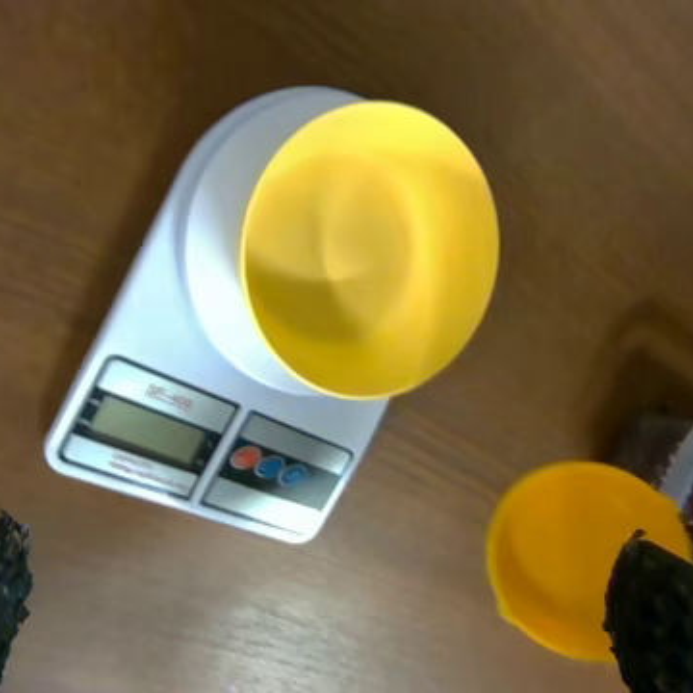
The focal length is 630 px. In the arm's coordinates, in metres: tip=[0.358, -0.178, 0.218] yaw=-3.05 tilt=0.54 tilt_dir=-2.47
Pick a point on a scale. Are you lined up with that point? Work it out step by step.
Scale: at (197, 432)
Going straight down, the gripper lands at: (118, 349)
Offset right in the picture ≈ 0.035 m
Offset up in the picture ≈ -0.043 m
Picture right, in the arm's axes = (cos(yaw), sin(yaw)) = (cos(-3.05), sin(-3.05)) = (-0.996, -0.091)
Picture up, in the arm's axes = (-sin(yaw), cos(yaw)) = (0.091, -0.996)
Move = offset right × picture right + offset up × picture up = 0.035 × (-0.996, -0.091) + (-0.043) × (0.091, -0.996) = (-0.039, 0.040) m
Target = tip + move = (0.358, -0.178) + (-0.039, 0.040) = (0.319, -0.138) m
Length of the move = √((-0.039)² + 0.040²) = 0.056 m
Lined up (within 0.02 m)? 0.056 ≥ 0.02, so no
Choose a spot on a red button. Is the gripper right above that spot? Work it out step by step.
Red button: at (243, 459)
Going straight down, the gripper lands at: (118, 349)
Offset right in the picture ≈ 0.059 m
Offset up in the picture ≈ -0.061 m
Picture right, in the arm's axes = (cos(yaw), sin(yaw)) = (cos(-3.05), sin(-3.05)) = (-0.996, -0.091)
Picture up, in the arm's axes = (-sin(yaw), cos(yaw)) = (0.091, -0.996)
Move = offset right × picture right + offset up × picture up = 0.059 × (-0.996, -0.091) + (-0.061) × (0.091, -0.996) = (-0.064, 0.055) m
Target = tip + move = (0.358, -0.178) + (-0.064, 0.055) = (0.294, -0.123) m
Length of the move = √((-0.064)² + 0.055²) = 0.084 m
Lined up (within 0.02 m)? 0.084 ≥ 0.02, so no
